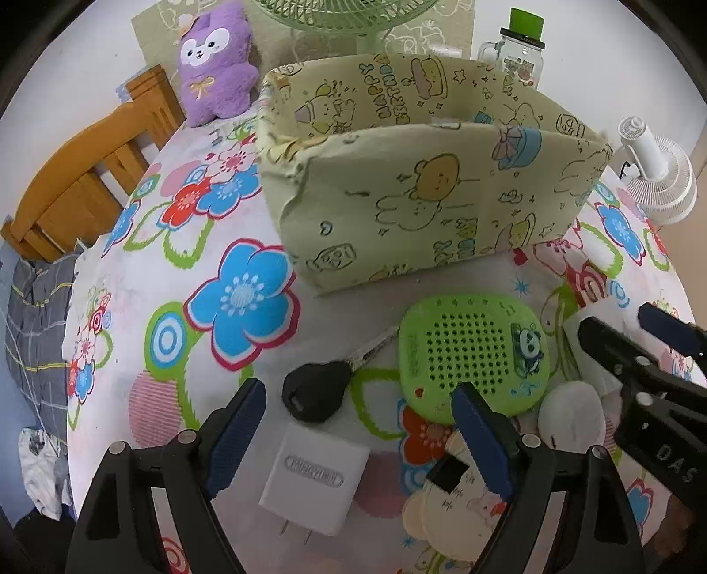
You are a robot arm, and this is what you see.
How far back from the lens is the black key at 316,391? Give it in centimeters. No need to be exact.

It's roughly 13 centimetres from the lens.

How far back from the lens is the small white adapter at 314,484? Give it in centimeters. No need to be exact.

It's roughly 10 centimetres from the lens.

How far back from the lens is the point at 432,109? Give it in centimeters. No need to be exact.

It's roughly 19 centimetres from the lens.

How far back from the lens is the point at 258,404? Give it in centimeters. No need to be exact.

It's roughly 10 centimetres from the lens.

